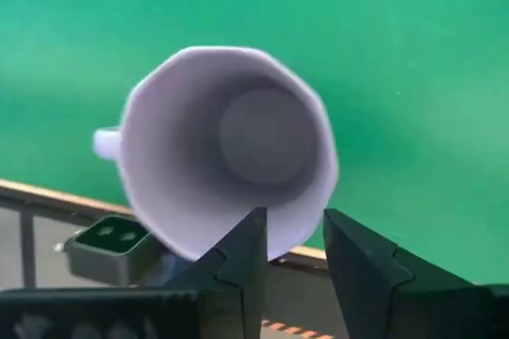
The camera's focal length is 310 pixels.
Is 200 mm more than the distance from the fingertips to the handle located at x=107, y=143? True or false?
True.

